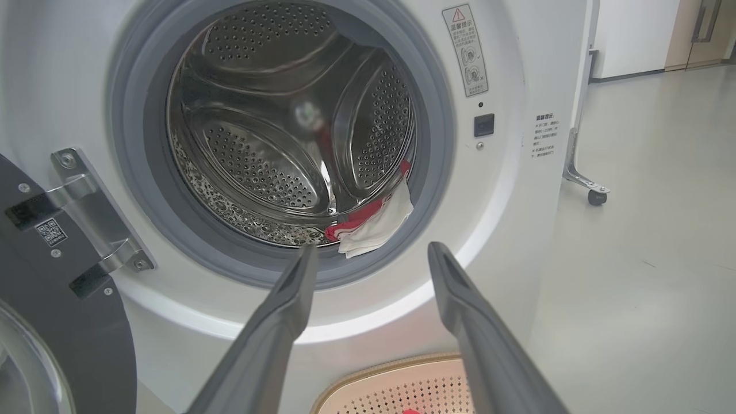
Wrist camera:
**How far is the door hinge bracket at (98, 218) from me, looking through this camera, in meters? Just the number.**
0.267

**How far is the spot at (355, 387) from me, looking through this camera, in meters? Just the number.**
0.410

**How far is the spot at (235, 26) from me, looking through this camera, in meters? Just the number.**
0.256

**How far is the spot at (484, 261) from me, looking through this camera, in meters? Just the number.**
0.341

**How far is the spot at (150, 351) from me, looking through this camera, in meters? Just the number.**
0.342

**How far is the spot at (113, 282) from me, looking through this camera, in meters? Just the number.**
0.268

